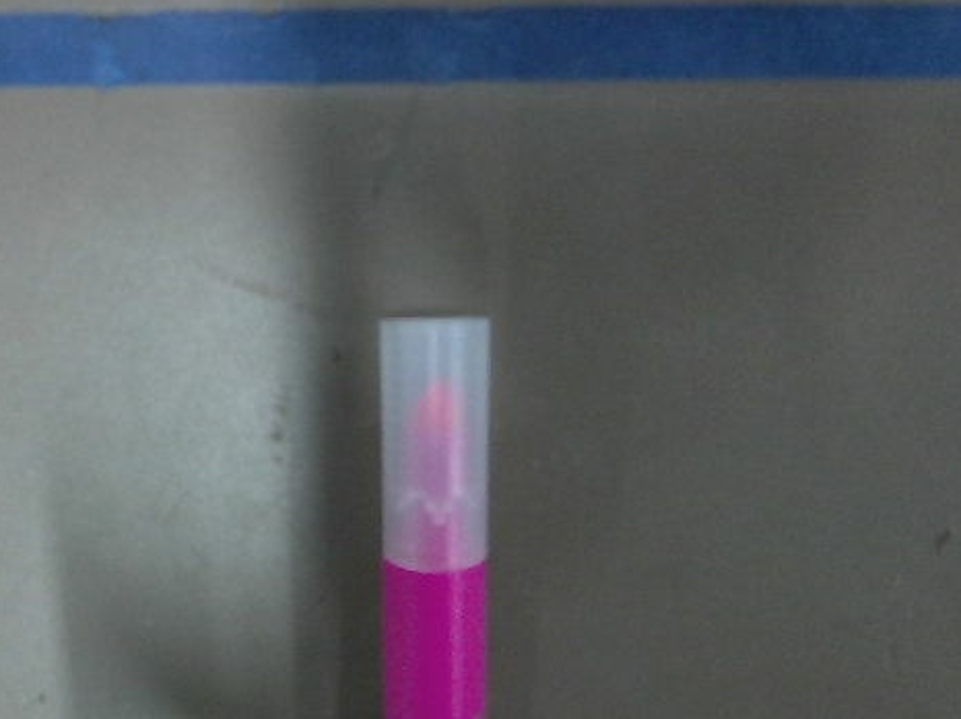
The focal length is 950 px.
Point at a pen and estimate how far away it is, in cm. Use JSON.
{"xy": [432, 359], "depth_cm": 13.3}
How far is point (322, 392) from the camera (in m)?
0.149
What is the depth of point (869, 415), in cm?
14.7
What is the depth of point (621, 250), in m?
0.143
